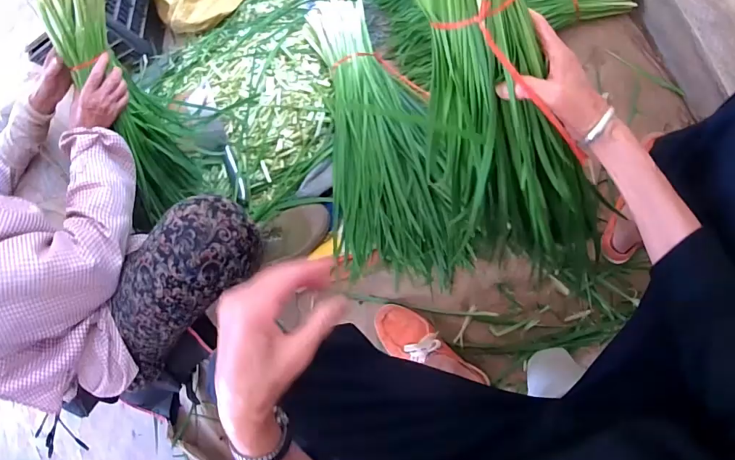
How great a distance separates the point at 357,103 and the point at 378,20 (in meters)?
0.23

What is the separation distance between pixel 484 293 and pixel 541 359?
16.1 cm

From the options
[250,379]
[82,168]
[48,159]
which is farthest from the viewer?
[48,159]

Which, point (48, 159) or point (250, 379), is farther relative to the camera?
point (48, 159)

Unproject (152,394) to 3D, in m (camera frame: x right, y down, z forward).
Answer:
(-0.412, 0.334, 0.754)

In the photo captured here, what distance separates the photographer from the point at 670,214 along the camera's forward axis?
1.076ft

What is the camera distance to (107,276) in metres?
0.56

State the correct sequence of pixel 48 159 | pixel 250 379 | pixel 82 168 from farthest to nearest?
pixel 48 159 > pixel 82 168 > pixel 250 379

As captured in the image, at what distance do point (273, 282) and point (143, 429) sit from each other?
0.98 m

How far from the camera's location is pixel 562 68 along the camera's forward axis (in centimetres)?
35.8

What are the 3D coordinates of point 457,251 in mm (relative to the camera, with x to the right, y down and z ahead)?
(162, 41, 794)

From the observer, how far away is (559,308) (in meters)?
0.73

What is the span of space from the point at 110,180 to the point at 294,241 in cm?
37.4

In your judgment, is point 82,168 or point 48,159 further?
point 48,159

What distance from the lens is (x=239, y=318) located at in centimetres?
30.3

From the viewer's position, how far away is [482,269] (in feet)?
2.59

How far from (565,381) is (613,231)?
0.27 metres

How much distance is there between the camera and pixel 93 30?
0.54 m

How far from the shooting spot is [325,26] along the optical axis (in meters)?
0.83

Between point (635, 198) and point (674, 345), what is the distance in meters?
0.14

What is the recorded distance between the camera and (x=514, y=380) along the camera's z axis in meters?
0.73

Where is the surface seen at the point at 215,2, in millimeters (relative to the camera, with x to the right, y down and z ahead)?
(-402, -579, 998)
